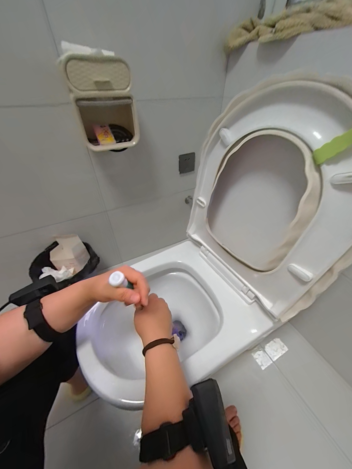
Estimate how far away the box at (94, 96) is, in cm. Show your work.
Edge pixels: (84, 46), (120, 151)
Physical size ~ 34.2 cm
Size in pixels = sqrt((120 - 84)**2 + (151 - 46)**2) = 111 px
Focal length ~ 180 px
Depth = focal length * physical size / size in pixels = 180 * 34.2 / 111 = 55.5 cm
